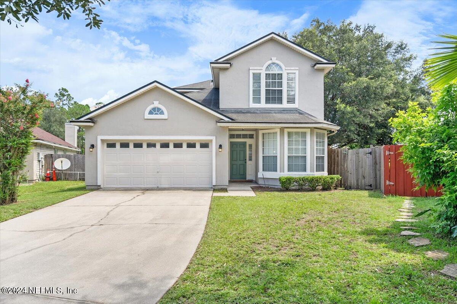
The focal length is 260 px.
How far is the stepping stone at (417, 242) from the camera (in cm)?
460.9
